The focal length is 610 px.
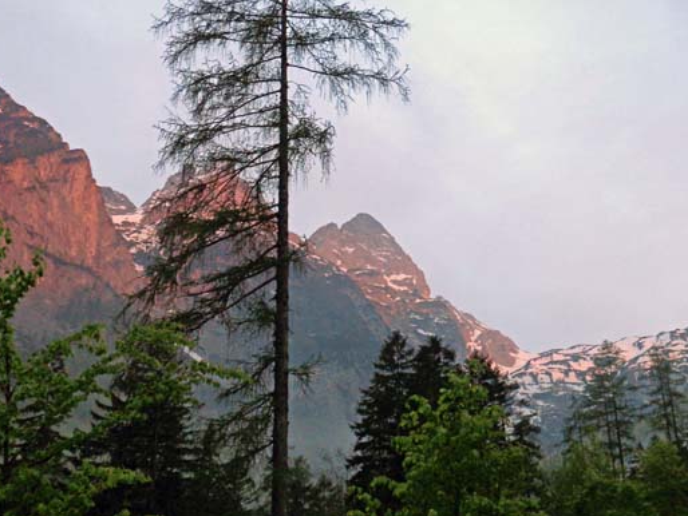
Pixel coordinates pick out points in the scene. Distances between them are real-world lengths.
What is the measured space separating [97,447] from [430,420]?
59.2 ft

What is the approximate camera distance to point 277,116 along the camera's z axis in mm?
11951

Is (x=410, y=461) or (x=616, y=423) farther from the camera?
(x=616, y=423)

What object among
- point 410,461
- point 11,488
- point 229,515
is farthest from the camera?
point 229,515

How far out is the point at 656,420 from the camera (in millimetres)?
45403

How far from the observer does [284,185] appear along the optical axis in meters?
11.5

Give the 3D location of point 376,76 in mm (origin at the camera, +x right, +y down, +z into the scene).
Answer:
(645, -3536, 11997)

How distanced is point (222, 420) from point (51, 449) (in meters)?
4.53

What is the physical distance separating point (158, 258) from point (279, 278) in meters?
2.12

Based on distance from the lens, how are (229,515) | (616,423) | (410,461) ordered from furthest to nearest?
(616,423)
(229,515)
(410,461)

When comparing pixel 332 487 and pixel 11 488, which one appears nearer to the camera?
pixel 11 488

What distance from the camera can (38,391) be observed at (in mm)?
5758

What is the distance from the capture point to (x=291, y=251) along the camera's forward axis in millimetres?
11147

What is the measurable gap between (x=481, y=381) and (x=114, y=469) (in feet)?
88.2

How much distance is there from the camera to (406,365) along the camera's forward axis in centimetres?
2846

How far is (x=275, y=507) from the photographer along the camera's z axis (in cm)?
988

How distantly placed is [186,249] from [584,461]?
22.8 metres

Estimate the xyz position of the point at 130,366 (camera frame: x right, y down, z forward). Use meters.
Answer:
(-2.30, 1.18, 6.72)

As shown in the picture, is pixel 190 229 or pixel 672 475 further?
pixel 672 475

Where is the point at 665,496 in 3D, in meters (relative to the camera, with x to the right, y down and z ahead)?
(12.29, 9.12, 22.90)

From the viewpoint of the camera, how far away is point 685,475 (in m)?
23.7

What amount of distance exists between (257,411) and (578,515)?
1525 cm

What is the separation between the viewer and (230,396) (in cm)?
1084
